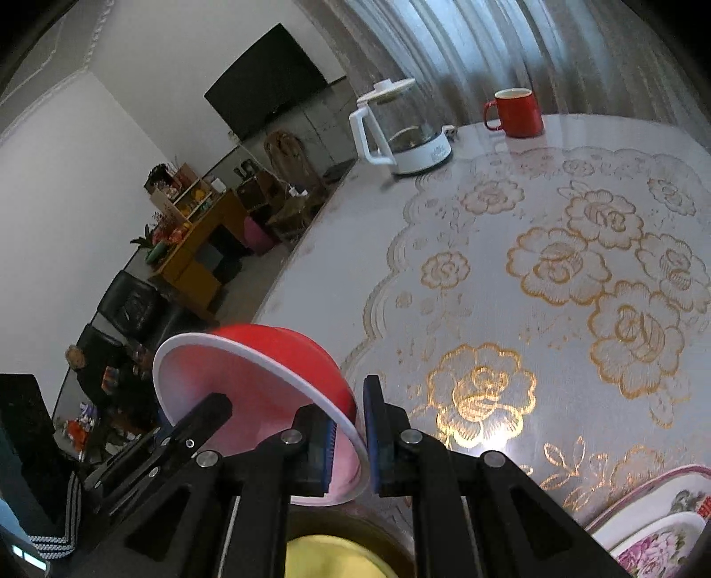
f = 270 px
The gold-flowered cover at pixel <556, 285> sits 20.3 centimeters from the camera.
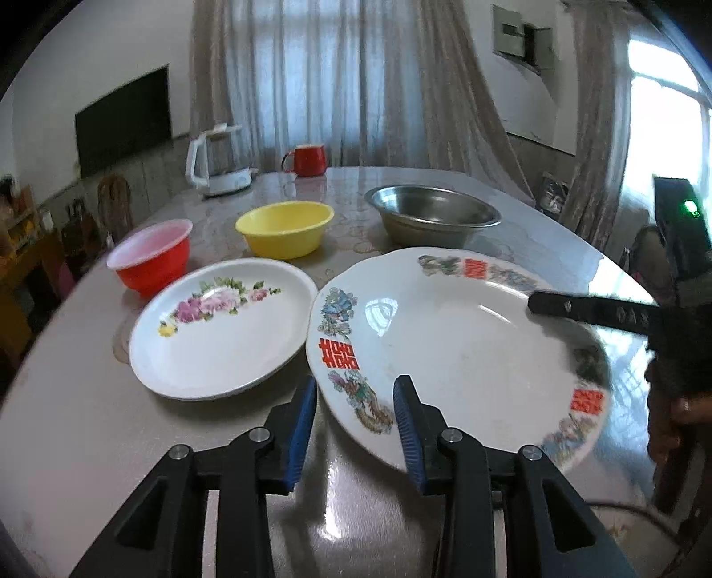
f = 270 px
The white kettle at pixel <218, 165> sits 53.4 centimeters from the camera.
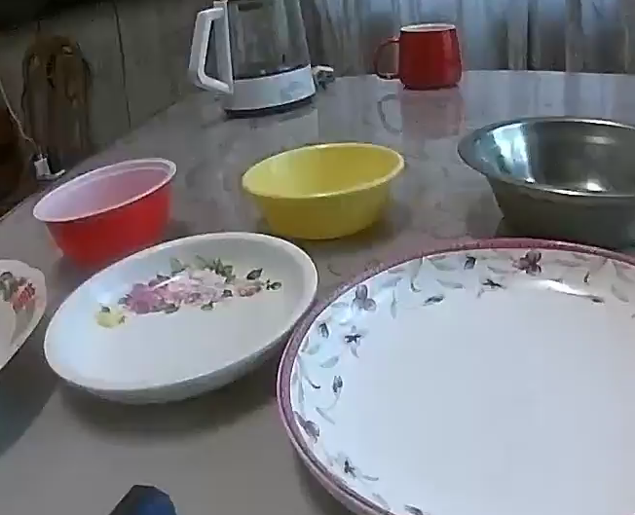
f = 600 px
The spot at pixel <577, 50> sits 175.5 centimeters from the camera.
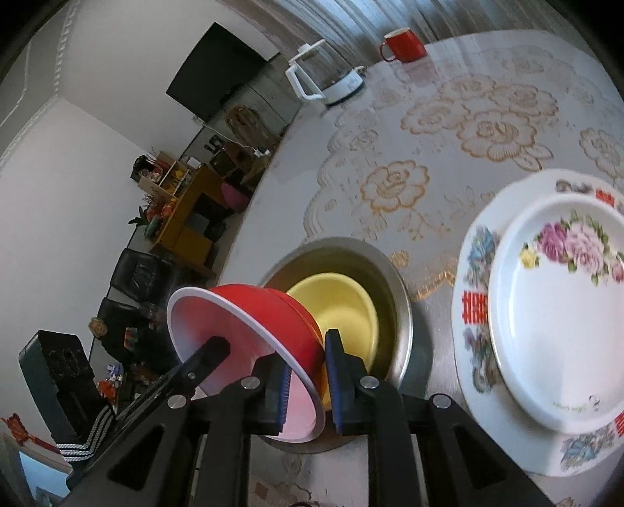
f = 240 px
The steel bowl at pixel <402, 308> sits 13.5 centimeters from the camera.
